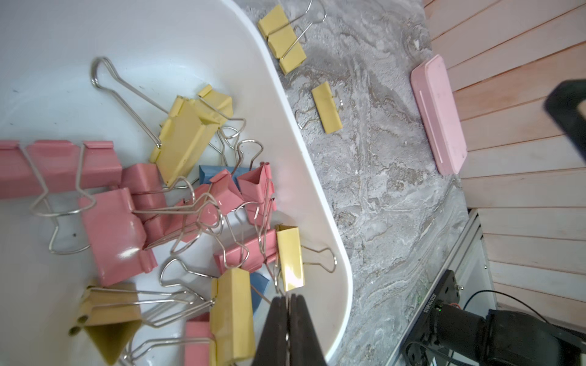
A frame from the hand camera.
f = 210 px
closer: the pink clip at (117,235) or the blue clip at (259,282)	the pink clip
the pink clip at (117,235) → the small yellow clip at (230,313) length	8.0 cm
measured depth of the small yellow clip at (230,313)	13.3 cm
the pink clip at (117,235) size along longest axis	4.6 cm
